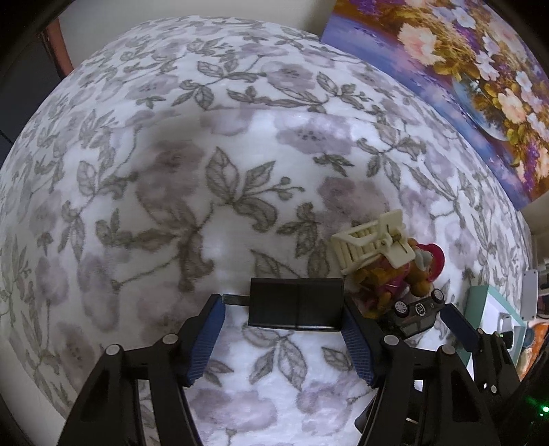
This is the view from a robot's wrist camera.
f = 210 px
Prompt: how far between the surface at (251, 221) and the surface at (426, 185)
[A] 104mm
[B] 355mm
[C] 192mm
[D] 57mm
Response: C

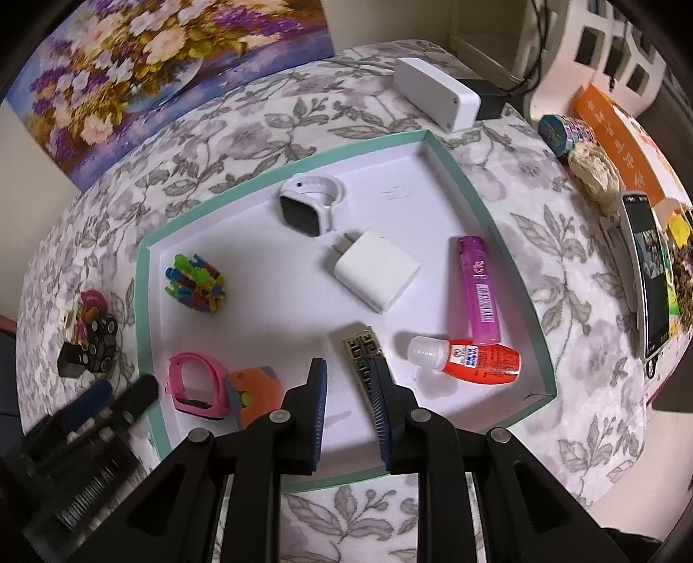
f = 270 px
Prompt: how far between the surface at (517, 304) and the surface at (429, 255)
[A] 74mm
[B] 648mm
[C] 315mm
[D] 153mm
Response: A

